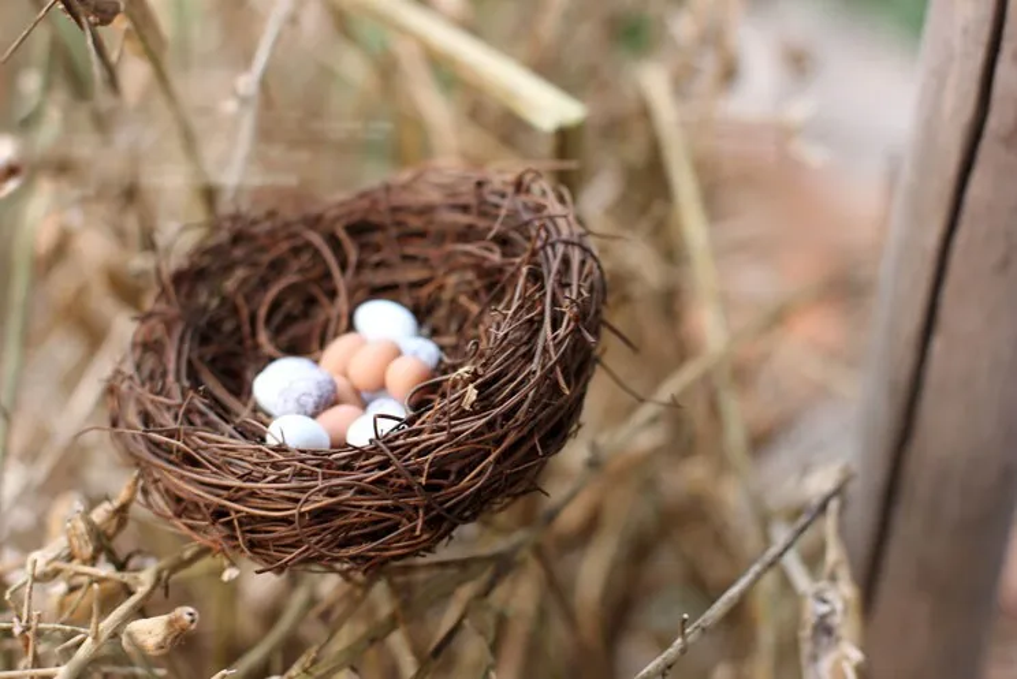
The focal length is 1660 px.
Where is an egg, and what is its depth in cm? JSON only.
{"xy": [294, 388], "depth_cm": 37.2}
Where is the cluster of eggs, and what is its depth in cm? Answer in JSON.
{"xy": [349, 381], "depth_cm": 38.8}
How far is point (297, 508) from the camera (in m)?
0.33
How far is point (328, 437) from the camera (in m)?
0.36
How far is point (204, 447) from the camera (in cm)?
34.6
